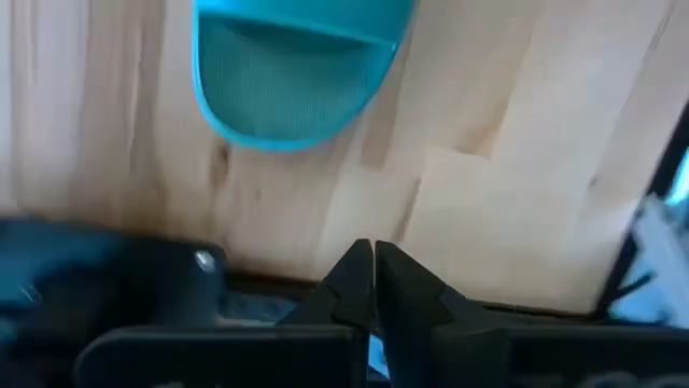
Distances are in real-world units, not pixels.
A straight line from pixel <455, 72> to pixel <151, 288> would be 0.217 m long.
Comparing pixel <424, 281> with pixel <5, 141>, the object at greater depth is pixel <5, 141>.
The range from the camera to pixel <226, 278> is 0.227 m.
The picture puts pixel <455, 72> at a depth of 0.216 m.
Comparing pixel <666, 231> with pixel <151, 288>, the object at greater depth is pixel <666, 231>.
